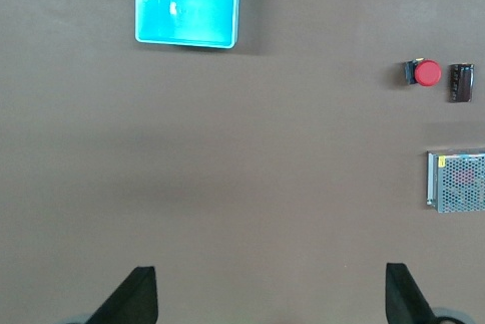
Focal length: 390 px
open gripper how much for the red button located at (429, 71) in m? about 0.038 m
Where along the depth axis is the red button located at (429, 71), counting from the camera in m? about 0.565 m
